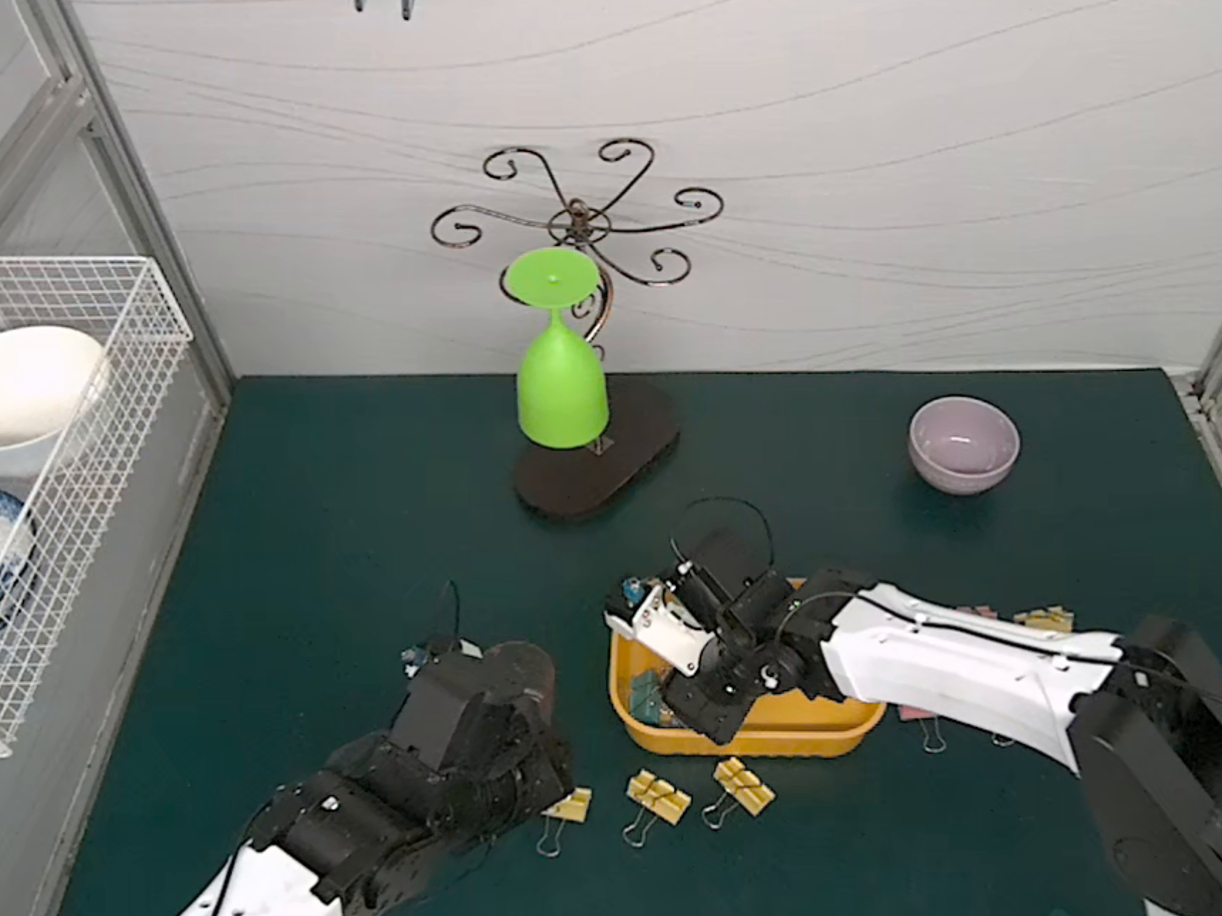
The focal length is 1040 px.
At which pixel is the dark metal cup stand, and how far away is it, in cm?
(521, 211), 93.9 cm
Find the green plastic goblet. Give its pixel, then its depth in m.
(564, 389), 0.914 m
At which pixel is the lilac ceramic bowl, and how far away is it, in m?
(962, 445), 1.146 m
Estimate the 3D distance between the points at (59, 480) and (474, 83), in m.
0.538
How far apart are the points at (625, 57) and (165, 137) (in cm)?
45.3
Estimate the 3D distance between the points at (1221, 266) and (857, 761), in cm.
69.7
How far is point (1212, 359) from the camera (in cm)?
124.9
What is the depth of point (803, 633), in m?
0.662
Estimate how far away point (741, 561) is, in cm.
73.7
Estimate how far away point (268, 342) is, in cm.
120.9
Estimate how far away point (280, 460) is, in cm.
116.1
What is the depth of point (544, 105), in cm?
100.2
